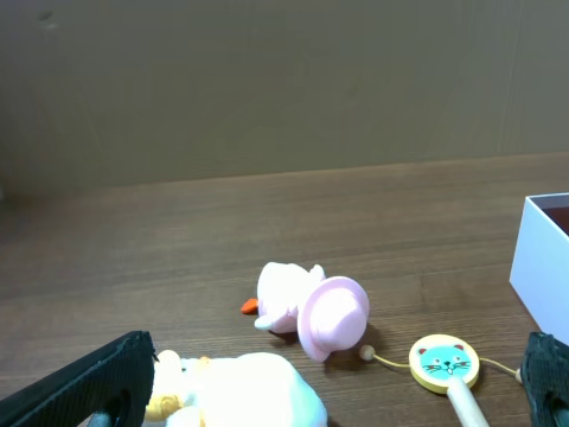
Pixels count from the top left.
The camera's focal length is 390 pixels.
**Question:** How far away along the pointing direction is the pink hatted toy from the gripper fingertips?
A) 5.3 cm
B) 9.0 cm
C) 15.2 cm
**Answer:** C) 15.2 cm

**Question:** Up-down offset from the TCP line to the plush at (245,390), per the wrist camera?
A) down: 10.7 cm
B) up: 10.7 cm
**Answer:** A) down: 10.7 cm

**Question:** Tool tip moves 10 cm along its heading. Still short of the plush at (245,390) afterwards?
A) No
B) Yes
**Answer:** A) No

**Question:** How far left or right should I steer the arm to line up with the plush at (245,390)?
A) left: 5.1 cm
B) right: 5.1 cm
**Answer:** A) left: 5.1 cm

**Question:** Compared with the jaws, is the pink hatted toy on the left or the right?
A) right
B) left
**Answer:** B) left

